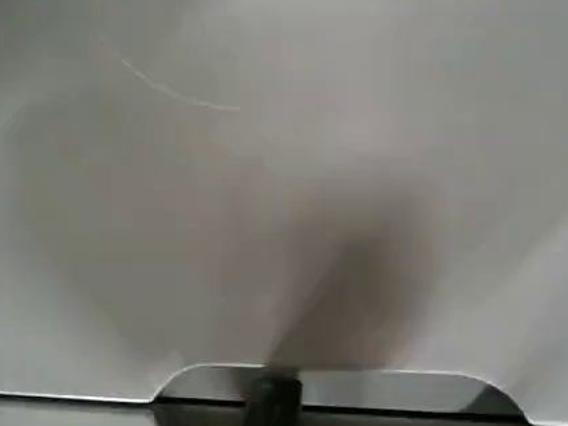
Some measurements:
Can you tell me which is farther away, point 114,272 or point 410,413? Point 114,272.
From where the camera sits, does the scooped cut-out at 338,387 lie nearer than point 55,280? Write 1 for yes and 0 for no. 1
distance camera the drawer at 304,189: Approximately 15.7 centimetres.
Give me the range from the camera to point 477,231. Approximately 14.2 centimetres.
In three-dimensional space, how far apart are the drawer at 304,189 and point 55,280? Approximately 8.9 centimetres.
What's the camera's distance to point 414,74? Approximately 15.4 centimetres.
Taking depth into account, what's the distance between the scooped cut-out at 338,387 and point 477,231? Approximately 6.0 centimetres.
